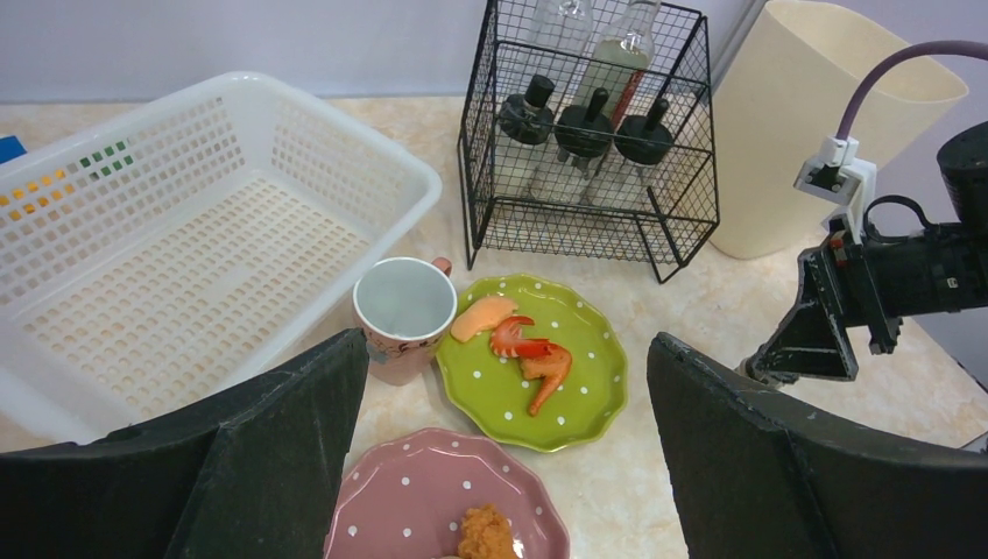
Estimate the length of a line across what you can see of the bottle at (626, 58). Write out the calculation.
Physical span: about 5.9 cm
Opposite edges: (598, 44), (646, 68)
Span in the image = sqrt((646 - 598)^2 + (68 - 44)^2) = 54 px
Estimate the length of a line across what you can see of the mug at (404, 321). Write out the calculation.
Physical span: about 11.2 cm
Opposite edges: (404, 257), (404, 383)
Span in the image = 383 - 257 = 126 px
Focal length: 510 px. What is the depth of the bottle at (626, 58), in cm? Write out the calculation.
Distance = focal length * physical span / span in the image = 510 * 5.9 / 54 = 55.7 cm
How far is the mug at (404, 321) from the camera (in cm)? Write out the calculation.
Distance = focal length * physical span / span in the image = 510 * 11.2 / 126 = 45.3 cm
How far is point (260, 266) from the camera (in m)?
0.50
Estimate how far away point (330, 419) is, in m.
0.12
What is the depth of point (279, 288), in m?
0.49
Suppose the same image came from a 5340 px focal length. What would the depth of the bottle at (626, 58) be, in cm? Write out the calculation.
Distance = focal length * physical span / span in the image = 5340 * 5.9 / 54 = 583.4 cm
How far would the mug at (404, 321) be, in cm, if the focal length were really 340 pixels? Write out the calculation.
Distance = focal length * physical span / span in the image = 340 * 11.2 / 126 = 30.2 cm
